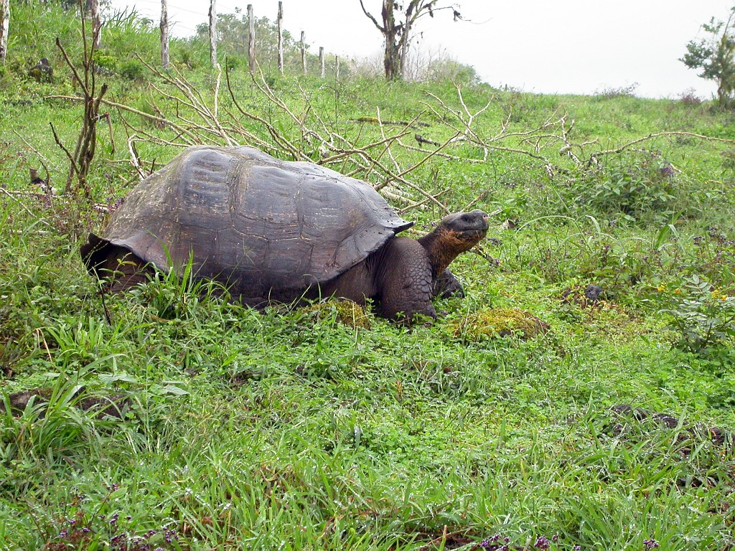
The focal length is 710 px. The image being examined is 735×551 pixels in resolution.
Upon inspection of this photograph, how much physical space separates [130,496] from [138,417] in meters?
0.62

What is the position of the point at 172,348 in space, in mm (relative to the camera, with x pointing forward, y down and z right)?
(3740, 383, -1025)

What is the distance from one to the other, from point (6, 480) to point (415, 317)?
298 centimetres

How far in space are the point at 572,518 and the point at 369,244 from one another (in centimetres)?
267

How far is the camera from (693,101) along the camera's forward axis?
2094 centimetres

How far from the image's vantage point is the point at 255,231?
15.4 feet

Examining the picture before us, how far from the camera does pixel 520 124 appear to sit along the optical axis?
1434 cm

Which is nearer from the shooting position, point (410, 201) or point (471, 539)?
point (471, 539)

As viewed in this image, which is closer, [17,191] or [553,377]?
[553,377]

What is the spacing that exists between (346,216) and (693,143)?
11.6 meters

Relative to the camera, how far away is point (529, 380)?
3.89 metres

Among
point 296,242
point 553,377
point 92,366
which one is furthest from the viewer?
point 296,242

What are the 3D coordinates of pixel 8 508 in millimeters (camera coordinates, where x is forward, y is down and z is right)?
(2303, 754, -1163)

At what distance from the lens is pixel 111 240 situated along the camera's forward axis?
458cm

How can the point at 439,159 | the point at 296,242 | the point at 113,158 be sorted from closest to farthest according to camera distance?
1. the point at 296,242
2. the point at 113,158
3. the point at 439,159

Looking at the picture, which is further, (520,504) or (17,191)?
(17,191)

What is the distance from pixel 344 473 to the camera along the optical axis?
2670mm

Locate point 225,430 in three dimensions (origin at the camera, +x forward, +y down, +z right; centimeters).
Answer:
(296, 65, -59)

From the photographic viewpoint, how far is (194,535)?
7.58 ft

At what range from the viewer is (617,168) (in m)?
8.89

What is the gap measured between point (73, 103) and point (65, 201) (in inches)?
268

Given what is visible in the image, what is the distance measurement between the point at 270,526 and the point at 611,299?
13.5 feet

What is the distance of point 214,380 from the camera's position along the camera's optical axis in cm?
352
